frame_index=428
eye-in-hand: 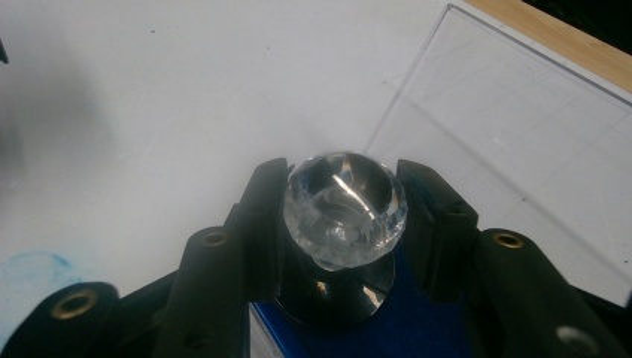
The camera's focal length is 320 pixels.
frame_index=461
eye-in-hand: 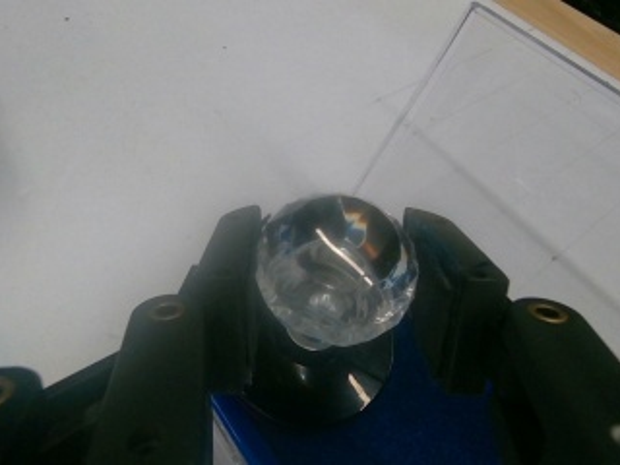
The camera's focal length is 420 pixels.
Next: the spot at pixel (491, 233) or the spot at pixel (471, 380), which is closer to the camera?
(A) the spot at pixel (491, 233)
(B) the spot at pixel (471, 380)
B
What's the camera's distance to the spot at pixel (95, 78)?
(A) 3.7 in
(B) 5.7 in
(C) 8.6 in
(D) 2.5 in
C
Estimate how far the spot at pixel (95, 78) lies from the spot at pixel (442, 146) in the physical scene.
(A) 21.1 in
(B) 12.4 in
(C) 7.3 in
C
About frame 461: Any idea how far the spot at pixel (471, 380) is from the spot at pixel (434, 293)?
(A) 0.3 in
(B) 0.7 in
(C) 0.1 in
B
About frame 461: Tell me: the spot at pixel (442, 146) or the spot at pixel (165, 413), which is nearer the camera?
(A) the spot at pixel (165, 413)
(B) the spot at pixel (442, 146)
A
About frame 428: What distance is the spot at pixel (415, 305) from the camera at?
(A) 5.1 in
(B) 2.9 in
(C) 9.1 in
A
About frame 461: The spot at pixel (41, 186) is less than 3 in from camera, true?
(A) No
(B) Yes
A
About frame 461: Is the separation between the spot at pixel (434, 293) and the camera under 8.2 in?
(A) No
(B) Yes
B
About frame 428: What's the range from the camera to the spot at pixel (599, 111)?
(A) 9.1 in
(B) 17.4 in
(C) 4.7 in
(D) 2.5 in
A
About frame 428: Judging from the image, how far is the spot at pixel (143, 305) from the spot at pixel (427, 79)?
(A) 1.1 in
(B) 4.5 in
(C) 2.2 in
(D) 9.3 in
D
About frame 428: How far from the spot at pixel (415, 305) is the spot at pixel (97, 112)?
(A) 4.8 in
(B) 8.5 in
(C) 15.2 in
B
